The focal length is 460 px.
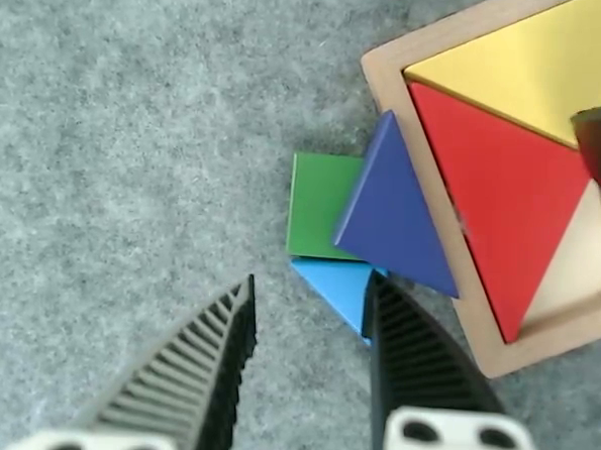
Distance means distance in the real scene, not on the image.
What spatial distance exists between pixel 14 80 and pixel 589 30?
0.20 metres

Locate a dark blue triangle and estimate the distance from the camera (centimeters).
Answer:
(393, 217), 14.7 centimeters

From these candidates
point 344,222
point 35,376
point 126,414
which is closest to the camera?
point 126,414

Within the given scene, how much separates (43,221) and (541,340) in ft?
0.60

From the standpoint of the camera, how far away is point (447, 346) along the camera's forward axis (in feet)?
0.33

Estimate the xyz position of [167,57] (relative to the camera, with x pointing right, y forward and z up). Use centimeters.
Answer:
(-5.0, 17.2, 6.3)

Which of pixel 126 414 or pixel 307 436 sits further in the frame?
pixel 307 436

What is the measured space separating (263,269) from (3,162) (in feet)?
0.36

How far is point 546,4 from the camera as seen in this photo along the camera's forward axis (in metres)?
0.15

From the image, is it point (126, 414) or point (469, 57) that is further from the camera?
point (469, 57)

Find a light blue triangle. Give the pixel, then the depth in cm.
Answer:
(337, 289), 15.6 cm

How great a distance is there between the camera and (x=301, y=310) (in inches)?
6.52

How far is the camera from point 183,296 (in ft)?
0.56

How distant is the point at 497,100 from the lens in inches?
5.87

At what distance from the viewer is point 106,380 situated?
0.17 metres

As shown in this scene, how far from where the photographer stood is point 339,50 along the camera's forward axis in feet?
0.54

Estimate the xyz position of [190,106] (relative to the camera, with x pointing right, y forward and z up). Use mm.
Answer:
(-41, 171, 44)

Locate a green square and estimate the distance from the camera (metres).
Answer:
(322, 217), 0.152 metres

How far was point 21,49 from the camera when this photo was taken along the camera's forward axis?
0.18m

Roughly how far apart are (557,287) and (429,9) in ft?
0.34
